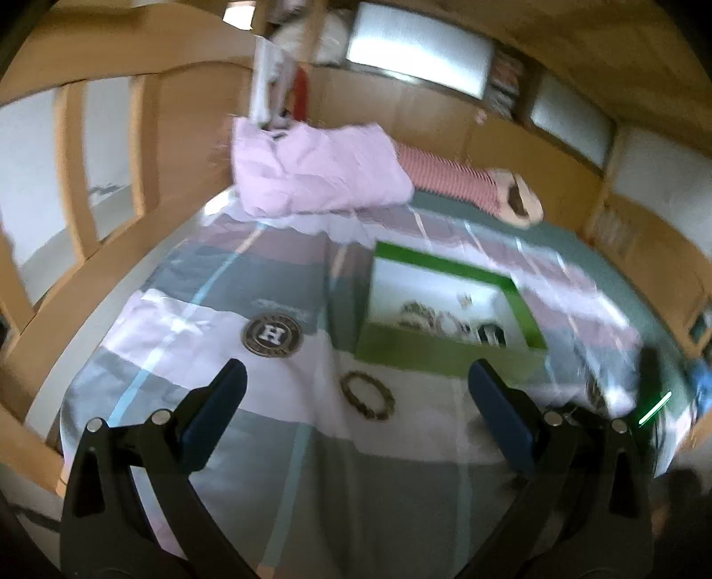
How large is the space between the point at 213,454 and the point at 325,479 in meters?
0.11

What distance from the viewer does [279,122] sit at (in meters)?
0.80

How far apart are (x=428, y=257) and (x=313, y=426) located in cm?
33.7

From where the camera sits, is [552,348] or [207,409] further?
[552,348]

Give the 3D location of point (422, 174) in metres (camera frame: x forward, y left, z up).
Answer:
(1.077, -0.284, 0.458)

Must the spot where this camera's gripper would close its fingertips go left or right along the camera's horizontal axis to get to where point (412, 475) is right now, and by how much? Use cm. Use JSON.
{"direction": "right", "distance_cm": 5.8}

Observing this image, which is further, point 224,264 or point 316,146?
point 316,146

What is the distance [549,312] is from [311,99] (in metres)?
1.30

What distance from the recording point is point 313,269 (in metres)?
0.47

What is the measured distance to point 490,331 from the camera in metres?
0.42

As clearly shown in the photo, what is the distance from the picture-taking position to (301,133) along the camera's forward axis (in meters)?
0.64

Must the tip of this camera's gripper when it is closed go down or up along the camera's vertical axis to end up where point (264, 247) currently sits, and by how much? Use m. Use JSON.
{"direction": "up", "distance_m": 0.102}

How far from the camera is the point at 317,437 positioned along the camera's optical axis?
0.24 metres

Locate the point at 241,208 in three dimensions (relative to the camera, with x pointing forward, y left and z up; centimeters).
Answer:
(60.7, 27.8, 18.0)

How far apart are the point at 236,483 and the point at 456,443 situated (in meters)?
0.24

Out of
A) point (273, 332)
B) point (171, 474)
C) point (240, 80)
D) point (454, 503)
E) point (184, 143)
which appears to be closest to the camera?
point (171, 474)

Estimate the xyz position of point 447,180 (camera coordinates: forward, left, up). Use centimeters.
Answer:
(108.7, -39.7, 44.3)

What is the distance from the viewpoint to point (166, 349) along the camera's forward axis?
10.82 inches

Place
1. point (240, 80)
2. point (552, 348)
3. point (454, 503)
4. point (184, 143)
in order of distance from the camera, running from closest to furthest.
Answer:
point (454, 503) → point (184, 143) → point (552, 348) → point (240, 80)

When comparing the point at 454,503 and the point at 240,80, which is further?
the point at 240,80

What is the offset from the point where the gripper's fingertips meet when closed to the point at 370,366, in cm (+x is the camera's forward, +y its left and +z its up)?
(20.5, -1.9, -7.1)

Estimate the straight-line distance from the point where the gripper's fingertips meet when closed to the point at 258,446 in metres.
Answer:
0.18

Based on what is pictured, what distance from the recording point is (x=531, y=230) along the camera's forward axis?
1050mm

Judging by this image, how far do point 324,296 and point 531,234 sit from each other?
40.64 inches

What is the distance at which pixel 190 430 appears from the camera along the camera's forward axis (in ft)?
0.21

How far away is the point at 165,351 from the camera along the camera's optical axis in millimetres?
273

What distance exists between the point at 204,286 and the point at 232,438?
0.25 meters
